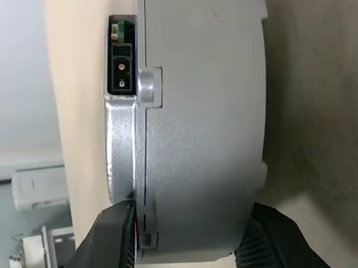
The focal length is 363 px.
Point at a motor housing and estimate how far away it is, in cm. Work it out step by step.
Position in the image: (195, 107)
Edges: (105, 107), (265, 108)
Apparent size = √((265 - 105)² + (108 - 107)²) = 160 px
True size ≈ 3.5 cm
Distance from the camera = focal length × true size / apparent size = 363 × 3.5 / 160 = 7.9 cm
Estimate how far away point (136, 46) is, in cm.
7.8
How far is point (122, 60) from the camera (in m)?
0.085
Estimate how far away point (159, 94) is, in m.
0.074
